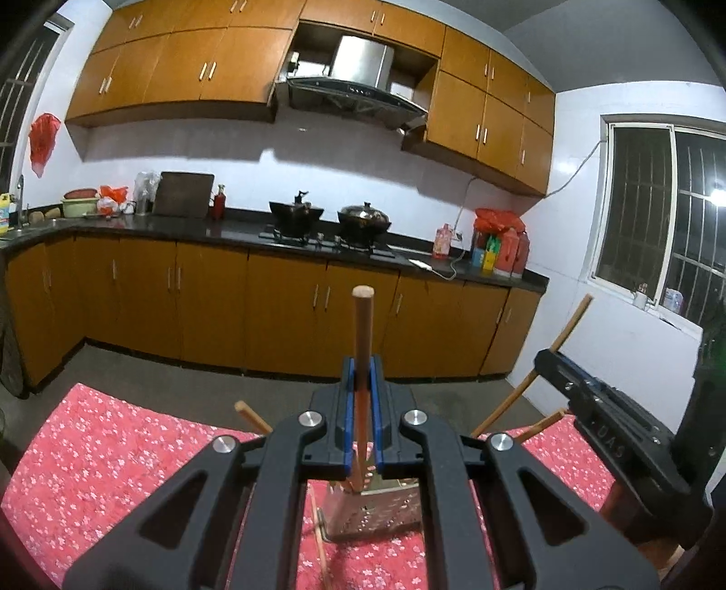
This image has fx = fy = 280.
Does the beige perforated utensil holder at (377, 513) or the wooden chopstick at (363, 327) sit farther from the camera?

beige perforated utensil holder

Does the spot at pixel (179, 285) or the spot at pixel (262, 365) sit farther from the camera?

spot at pixel (262, 365)

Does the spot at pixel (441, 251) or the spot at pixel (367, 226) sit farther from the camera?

spot at pixel (441, 251)

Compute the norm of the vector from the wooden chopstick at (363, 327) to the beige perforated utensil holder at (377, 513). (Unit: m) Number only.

0.24

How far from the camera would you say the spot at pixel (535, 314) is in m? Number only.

1.77

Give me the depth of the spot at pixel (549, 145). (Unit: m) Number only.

1.57

